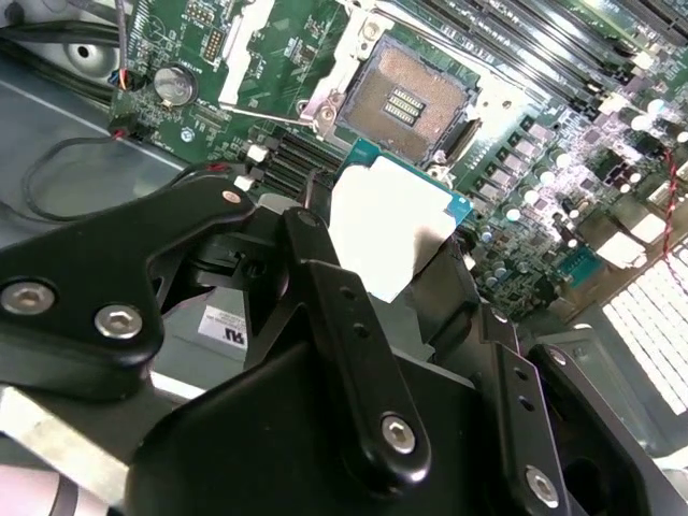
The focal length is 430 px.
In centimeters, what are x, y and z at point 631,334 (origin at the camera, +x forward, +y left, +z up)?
(23.4, -16.0, -4.4)

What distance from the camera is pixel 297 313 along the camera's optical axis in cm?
9.0

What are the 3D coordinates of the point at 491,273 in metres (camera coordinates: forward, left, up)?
(0.289, -0.101, -0.012)

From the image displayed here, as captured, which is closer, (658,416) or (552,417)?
(552,417)

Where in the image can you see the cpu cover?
(249,47)

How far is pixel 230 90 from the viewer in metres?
0.183

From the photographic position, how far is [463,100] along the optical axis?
0.226 m

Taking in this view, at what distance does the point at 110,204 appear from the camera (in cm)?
20.0

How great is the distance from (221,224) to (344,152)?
15.9 cm

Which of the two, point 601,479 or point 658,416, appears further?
point 658,416

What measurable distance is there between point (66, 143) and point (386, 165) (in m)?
0.169

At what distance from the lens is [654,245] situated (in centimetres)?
24.1

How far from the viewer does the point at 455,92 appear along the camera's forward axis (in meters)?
0.224

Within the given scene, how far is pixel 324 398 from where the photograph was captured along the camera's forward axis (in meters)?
0.071

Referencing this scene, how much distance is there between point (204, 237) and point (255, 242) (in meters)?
0.013

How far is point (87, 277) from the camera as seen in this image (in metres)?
0.067

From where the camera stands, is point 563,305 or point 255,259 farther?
point 563,305

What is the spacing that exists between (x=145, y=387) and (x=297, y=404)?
2.4cm
